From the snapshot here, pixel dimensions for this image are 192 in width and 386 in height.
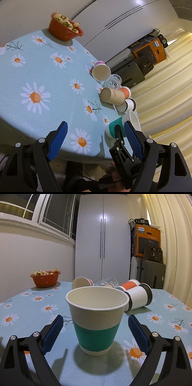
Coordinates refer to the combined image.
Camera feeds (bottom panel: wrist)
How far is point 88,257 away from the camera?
5.134 ft

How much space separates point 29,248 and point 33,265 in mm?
166

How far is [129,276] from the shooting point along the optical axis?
1.570 m

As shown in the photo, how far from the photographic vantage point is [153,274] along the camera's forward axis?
0.998m

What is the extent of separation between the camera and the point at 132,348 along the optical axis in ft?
0.393

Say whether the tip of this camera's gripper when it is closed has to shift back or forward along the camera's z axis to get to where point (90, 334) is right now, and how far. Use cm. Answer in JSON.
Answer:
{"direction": "back", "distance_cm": 3.9}

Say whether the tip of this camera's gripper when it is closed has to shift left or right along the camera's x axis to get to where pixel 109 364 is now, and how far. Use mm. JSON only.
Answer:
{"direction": "right", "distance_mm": 20}

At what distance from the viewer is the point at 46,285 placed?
16.61 inches

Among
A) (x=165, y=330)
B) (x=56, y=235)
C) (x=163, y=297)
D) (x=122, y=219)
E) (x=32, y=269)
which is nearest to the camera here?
(x=165, y=330)

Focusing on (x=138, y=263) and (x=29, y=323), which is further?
(x=138, y=263)

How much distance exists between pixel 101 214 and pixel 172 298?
1.771 m

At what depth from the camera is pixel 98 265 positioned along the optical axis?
5.196 ft

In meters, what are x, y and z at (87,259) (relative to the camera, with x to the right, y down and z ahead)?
(-0.150, -0.558, 1.576)

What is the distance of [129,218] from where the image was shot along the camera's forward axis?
1.223 metres

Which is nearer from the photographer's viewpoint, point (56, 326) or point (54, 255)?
point (56, 326)

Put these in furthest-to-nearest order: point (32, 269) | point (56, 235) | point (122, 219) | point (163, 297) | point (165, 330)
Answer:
point (122, 219)
point (56, 235)
point (32, 269)
point (163, 297)
point (165, 330)

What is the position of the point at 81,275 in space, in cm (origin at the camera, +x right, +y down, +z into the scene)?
(-27.6, -27.4, 168.1)

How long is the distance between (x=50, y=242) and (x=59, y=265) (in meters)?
0.371

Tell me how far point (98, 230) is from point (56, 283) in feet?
4.592

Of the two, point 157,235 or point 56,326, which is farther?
point 157,235

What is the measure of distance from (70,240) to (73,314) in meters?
1.600

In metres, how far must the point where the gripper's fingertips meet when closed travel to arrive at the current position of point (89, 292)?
0.037

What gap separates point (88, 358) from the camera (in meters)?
0.105

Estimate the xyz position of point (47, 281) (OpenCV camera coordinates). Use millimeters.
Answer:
(-242, -46, 413)

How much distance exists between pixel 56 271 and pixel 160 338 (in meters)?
0.570

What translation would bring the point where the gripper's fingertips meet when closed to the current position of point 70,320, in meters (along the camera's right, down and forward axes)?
(-0.058, 0.031, 0.065)

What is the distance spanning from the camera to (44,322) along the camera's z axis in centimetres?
17.3
